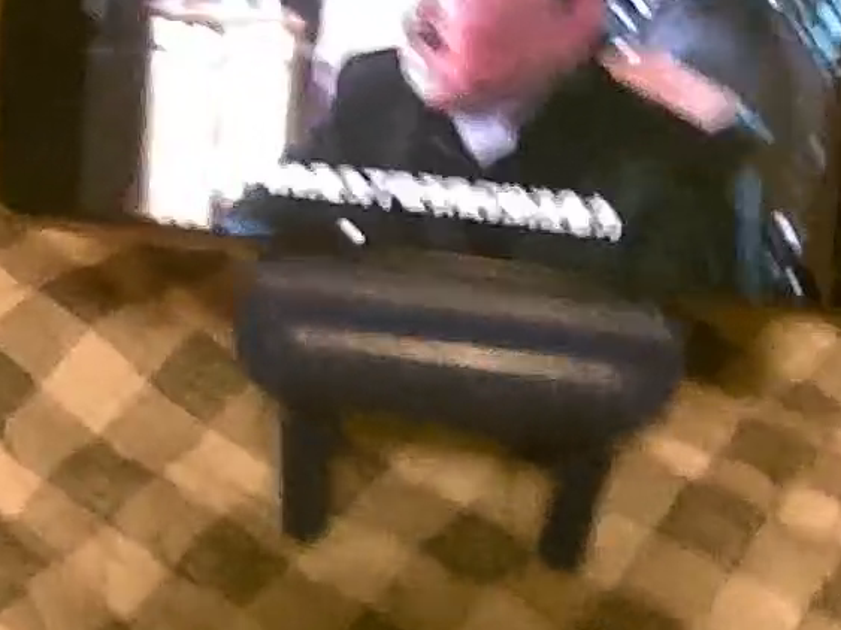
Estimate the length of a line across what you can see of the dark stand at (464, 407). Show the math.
Physical size ~ 6.5 cm
Edge pixels: (257, 385), (648, 427)
Size in the image = sqrt((648 - 257)**2 + (427 - 385)**2) = 393 px
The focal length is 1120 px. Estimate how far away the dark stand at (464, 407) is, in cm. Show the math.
Depth = focal length * physical size / size in the image = 1120 * 6.5 / 393 = 18.5 cm
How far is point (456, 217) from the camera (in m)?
0.182
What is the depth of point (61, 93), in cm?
17.4
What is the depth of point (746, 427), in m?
0.245
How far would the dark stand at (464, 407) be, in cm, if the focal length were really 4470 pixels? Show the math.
Depth = focal length * physical size / size in the image = 4470 * 6.5 / 393 = 73.9 cm
